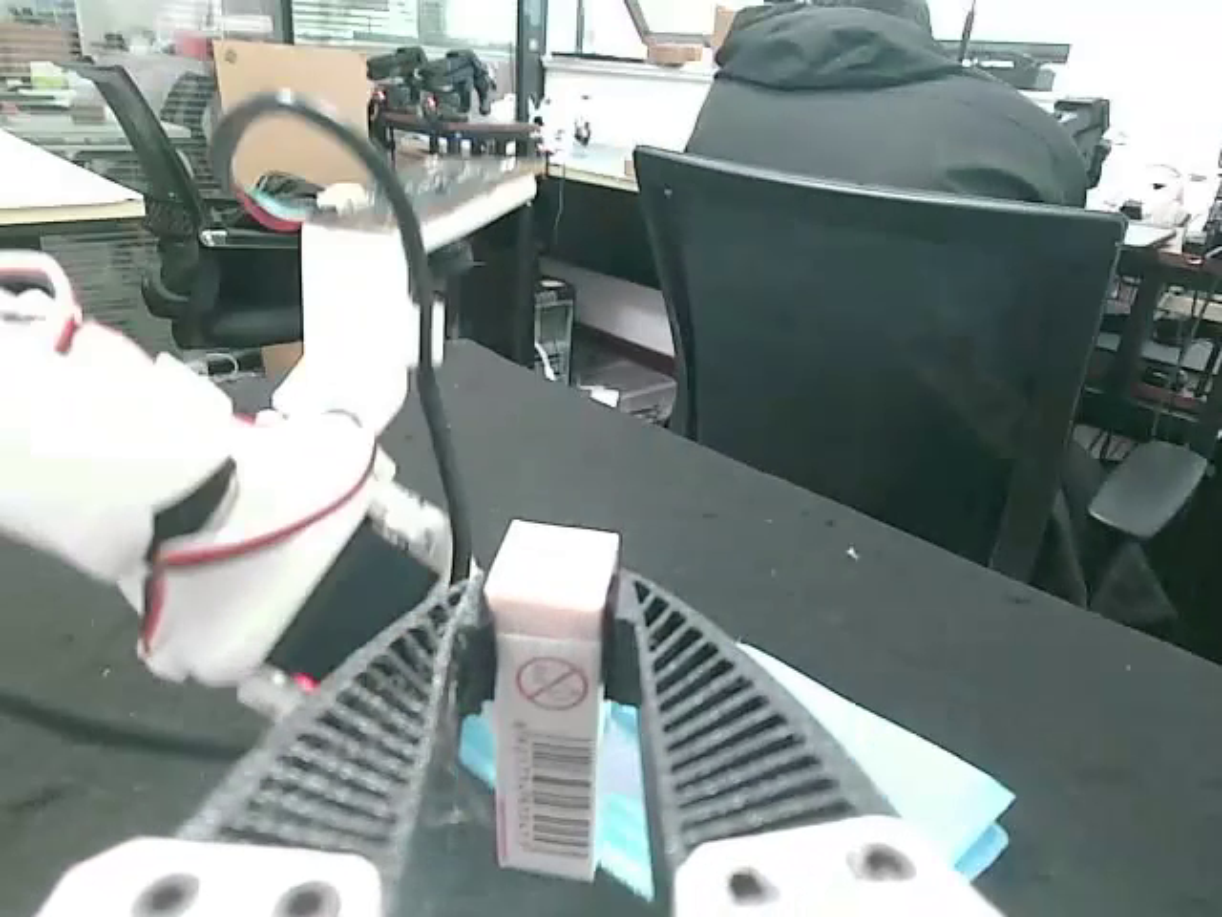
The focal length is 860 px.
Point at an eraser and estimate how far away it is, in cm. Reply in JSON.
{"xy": [550, 726], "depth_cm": 13.3}
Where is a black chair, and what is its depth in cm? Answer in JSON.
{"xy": [879, 365], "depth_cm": 70.9}
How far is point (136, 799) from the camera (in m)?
0.293
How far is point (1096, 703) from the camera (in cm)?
37.8
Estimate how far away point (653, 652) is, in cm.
10.8
